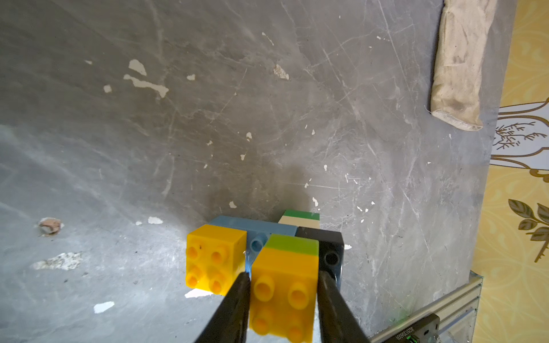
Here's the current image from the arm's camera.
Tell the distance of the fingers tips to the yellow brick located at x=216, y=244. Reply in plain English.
42 millimeters, roughly.
